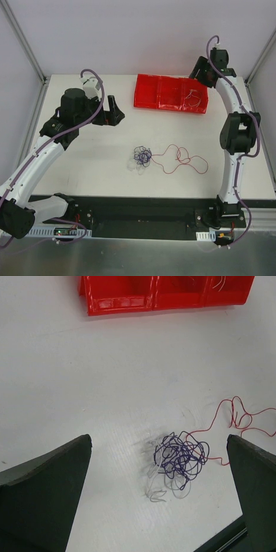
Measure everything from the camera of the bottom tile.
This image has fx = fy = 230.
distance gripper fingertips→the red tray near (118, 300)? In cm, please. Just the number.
33.2
